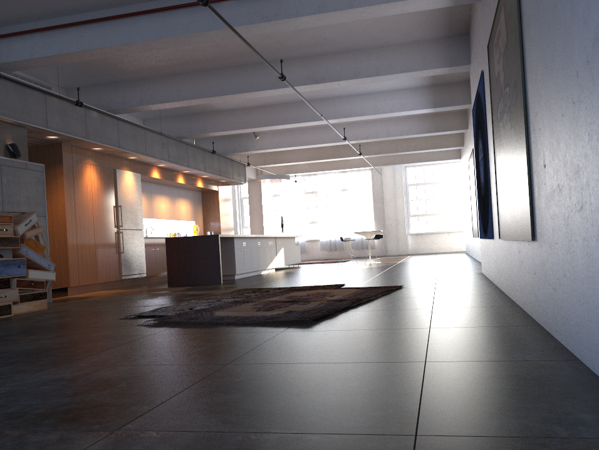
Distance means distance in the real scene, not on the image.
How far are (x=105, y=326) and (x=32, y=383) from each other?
229 centimetres

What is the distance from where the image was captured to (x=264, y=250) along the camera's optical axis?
14.0m

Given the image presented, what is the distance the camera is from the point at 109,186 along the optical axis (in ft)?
37.1

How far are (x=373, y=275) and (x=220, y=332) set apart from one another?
6.26 metres

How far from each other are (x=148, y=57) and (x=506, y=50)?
21.9 feet

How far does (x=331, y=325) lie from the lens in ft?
14.3

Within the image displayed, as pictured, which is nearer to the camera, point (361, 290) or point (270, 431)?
point (270, 431)

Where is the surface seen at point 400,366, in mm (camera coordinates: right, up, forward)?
(514, -721, 2802)

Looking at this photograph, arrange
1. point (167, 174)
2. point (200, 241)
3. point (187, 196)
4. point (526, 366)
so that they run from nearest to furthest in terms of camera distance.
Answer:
point (526, 366) → point (200, 241) → point (167, 174) → point (187, 196)

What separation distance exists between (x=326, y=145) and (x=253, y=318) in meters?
11.5

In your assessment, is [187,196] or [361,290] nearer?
[361,290]

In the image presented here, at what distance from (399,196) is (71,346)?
2041 cm

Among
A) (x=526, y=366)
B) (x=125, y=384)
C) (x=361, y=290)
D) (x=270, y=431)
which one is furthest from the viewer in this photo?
(x=361, y=290)

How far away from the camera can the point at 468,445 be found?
1.68 meters

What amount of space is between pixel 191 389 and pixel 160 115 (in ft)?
38.8

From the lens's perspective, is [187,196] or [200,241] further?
[187,196]

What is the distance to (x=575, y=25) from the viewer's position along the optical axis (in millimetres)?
2440

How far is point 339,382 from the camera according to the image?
255 cm

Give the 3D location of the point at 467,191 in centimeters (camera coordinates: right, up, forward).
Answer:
(514, 101, 1686)

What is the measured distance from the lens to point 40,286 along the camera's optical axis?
745cm

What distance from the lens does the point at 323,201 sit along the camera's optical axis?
2435 cm

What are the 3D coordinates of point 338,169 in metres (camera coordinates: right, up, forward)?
(1.51, 2.13, 21.47)

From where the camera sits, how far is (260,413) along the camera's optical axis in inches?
84.6
